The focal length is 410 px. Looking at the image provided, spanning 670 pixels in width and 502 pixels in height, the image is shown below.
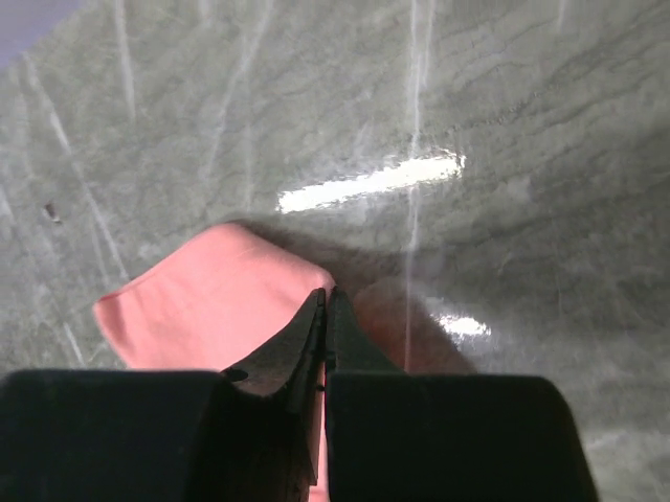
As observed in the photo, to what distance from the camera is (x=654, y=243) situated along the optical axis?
12.0cm

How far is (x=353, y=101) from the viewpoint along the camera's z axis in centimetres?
15.1

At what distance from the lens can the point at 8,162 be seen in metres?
0.27

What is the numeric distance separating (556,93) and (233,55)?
0.404ft

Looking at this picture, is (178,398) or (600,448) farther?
(600,448)

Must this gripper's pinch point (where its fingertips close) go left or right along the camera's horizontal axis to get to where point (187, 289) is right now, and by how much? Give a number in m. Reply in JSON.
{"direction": "left", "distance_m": 0.072}

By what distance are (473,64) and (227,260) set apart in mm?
130

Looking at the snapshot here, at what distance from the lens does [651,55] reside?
0.11 m

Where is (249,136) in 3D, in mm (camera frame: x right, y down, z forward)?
(-40, -48, 176)

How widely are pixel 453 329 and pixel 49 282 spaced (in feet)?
0.94

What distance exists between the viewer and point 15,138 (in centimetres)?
26.2

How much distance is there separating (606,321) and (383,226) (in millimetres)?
81

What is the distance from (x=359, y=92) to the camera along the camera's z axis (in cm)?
14.9

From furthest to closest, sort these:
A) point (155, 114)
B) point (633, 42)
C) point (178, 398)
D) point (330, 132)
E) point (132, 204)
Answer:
point (132, 204)
point (155, 114)
point (330, 132)
point (633, 42)
point (178, 398)

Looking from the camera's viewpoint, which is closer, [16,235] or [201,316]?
[201,316]

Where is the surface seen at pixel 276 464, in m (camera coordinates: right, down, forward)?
(-0.010, 0.031, 0.059)

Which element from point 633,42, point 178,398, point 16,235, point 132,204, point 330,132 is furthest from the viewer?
point 16,235

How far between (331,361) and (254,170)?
117mm

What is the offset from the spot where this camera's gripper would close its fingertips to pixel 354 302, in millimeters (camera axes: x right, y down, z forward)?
(10, 4, 26)

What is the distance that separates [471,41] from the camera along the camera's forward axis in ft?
0.42

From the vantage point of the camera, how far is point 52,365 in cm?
32.7

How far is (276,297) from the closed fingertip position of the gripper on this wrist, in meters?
0.04

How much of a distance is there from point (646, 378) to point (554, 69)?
0.332 feet

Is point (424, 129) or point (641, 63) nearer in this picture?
point (641, 63)

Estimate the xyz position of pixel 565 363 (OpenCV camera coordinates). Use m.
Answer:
(0.077, 0.040, 0.141)

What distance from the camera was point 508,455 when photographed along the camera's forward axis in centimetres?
3.0

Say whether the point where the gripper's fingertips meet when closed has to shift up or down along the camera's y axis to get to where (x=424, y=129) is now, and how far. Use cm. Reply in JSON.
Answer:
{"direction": "up", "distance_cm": 6.0}
